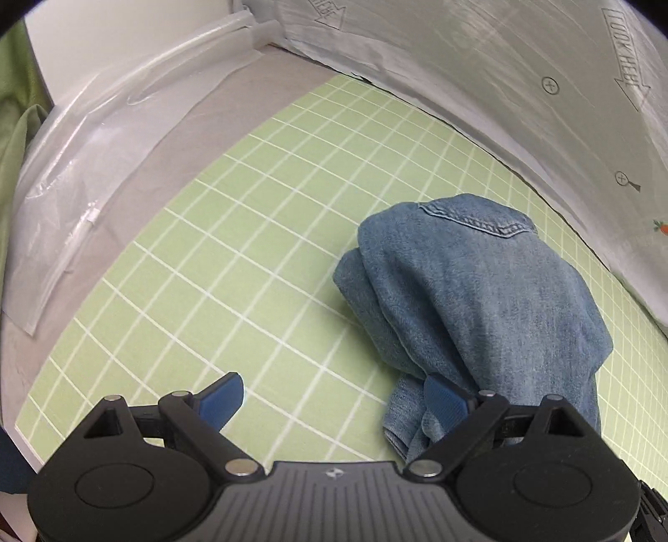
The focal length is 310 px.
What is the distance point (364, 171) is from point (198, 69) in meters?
0.314

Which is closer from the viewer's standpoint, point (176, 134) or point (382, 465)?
point (382, 465)

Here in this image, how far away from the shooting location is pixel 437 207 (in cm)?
22.3

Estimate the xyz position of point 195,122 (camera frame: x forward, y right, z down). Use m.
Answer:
(0.318, -0.170, -0.227)

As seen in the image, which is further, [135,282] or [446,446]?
[135,282]

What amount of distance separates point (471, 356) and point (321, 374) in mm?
115

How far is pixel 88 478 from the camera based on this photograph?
0.044 meters

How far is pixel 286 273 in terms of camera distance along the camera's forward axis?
0.880 feet

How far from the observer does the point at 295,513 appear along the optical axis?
4.7cm

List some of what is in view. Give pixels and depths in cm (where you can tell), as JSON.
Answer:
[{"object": "crumpled clear plastic bag", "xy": [71, 175]}, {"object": "green mat", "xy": [259, 250], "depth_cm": 27.1}, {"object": "denim garment", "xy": [472, 292], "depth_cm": 19.0}]

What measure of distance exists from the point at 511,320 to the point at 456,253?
0.061 m

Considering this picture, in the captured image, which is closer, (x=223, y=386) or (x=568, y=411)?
(x=568, y=411)

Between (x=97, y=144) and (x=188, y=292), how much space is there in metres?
0.262

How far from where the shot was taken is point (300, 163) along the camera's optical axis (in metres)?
0.319

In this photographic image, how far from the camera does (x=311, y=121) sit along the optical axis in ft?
1.153

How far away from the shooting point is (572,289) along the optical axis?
20.1 centimetres

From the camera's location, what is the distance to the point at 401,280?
0.687 feet

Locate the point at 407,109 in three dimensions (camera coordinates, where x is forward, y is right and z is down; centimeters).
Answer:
(40.8, 11.9, -30.2)
